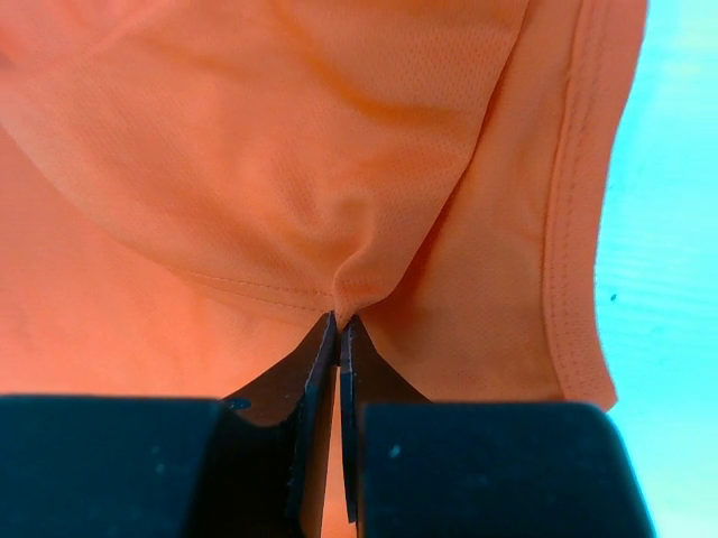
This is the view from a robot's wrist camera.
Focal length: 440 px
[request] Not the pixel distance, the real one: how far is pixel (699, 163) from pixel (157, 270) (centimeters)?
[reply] Approximately 19.0cm.
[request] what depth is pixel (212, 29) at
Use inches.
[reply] Approximately 5.4in.
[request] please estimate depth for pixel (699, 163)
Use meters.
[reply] Approximately 0.110m.
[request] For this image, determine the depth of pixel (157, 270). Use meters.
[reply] Approximately 0.186m.
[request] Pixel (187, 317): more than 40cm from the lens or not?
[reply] Nope.
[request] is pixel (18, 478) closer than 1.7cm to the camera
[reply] Nope.
